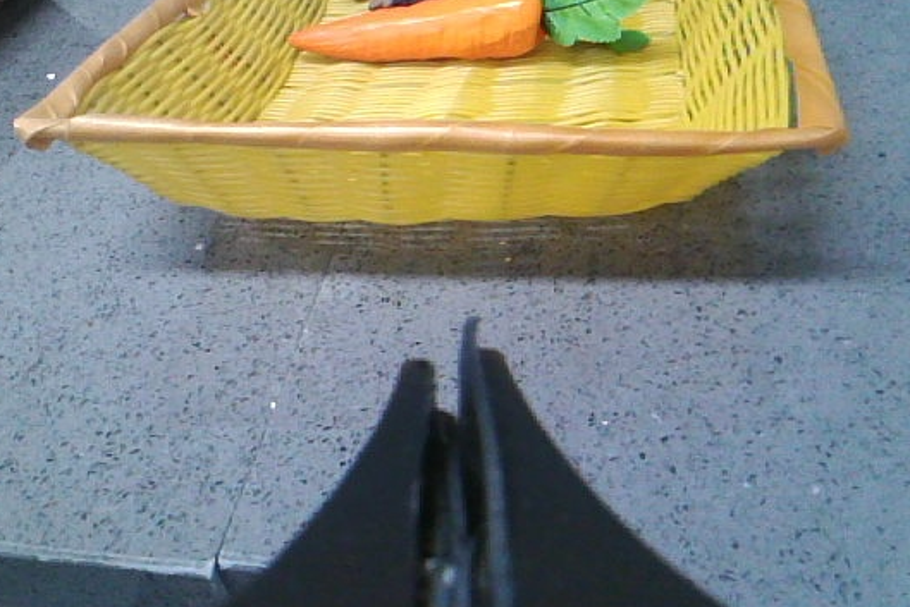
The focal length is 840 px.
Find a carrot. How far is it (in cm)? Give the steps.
Pixel: (491, 19)
Edges: (306, 28), (540, 17)
Apparent size = √((540 - 306)² + (28 - 17)²) = 234 px
Physical size ≈ 13.2 cm
Depth = focal length · physical size / apparent size = 840 · 13.2 / 234 = 47.4 cm
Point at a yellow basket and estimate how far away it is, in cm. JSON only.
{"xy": [372, 153], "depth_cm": 29.4}
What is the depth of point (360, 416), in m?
0.294
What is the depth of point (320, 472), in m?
0.278
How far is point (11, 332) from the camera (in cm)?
34.3
